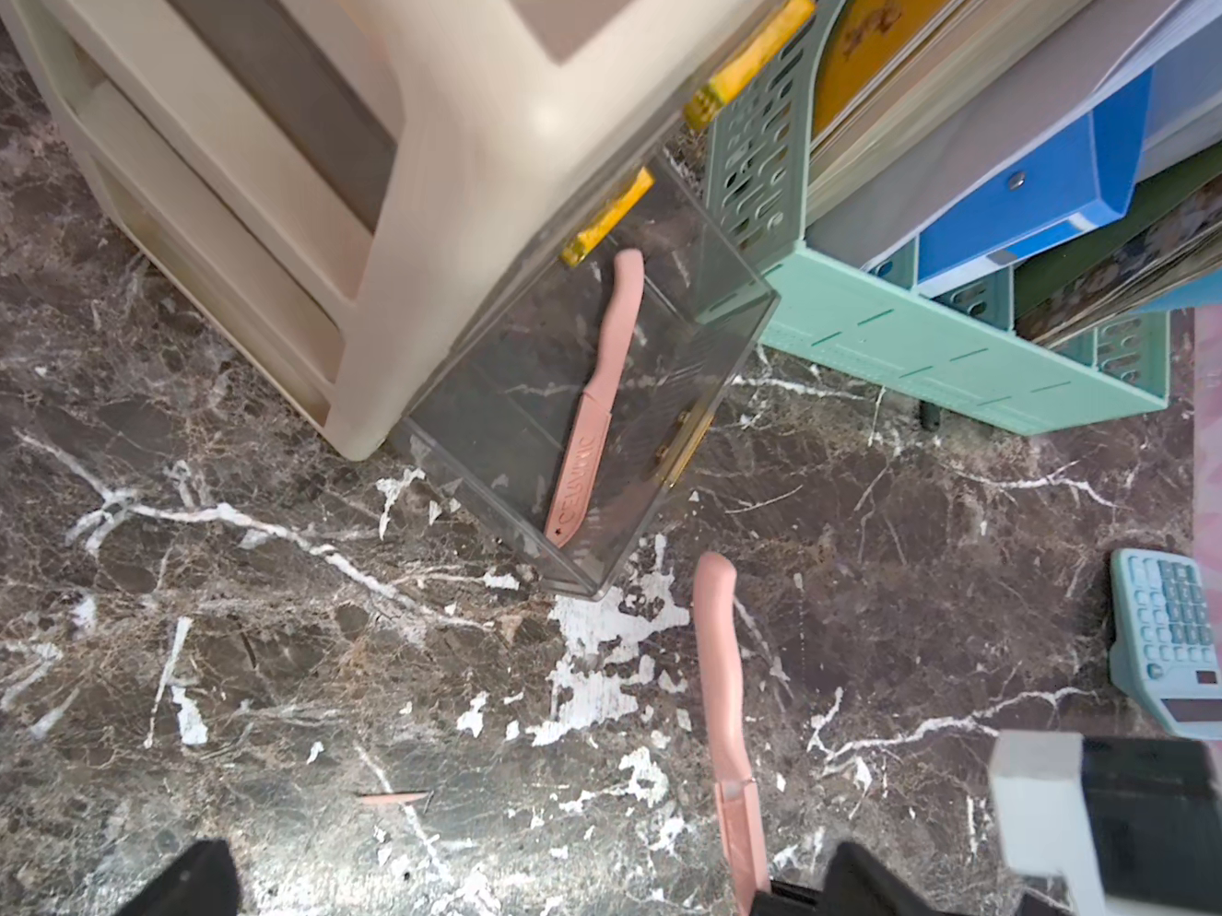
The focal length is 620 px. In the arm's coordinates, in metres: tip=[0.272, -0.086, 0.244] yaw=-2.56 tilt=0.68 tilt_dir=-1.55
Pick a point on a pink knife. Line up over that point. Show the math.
Pink knife: at (579, 467)
Going straight down, the gripper lands at: (339, 679)
Gap right in the image: about 0.126 m
Gap up in the image: about 0.105 m
Image right, in the arm's axes = (cos(yaw), sin(yaw)) = (cos(-2.56), sin(-2.56)) = (-0.836, -0.549)
Image up, in the arm's axes = (-sin(yaw), cos(yaw)) = (0.549, -0.836)
Move = gap right * image right + gap up * image up = 0.126 * (-0.836, -0.549) + 0.105 * (0.549, -0.836) = (-0.048, -0.157) m
Goal = tip + move = (0.272, -0.086) + (-0.048, -0.157) = (0.224, -0.243) m
Distance to move = sqrt((-0.048)^2 + (-0.157)^2) = 0.164 m
Already lined up (within 0.02 m)? 0.164 >= 0.02, so no
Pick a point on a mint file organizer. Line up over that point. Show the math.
Mint file organizer: at (942, 352)
Going straight down, the gripper lands at: (339, 679)
Gap right in the image: about 0.353 m
Gap up in the image: about 0.180 m
Image right, in the arm's axes = (cos(yaw), sin(yaw)) = (cos(-2.56), sin(-2.56)) = (-0.836, -0.549)
Image up, in the arm's axes = (-sin(yaw), cos(yaw)) = (0.549, -0.836)
Move = gap right * image right + gap up * image up = 0.353 * (-0.836, -0.549) + 0.180 * (0.549, -0.836) = (-0.196, -0.344) m
Goal = tip + move = (0.272, -0.086) + (-0.196, -0.344) = (0.076, -0.430) m
Distance to move = sqrt((-0.196)^2 + (-0.344)^2) = 0.396 m
Already lined up (within 0.02 m)? 0.396 >= 0.02, so no
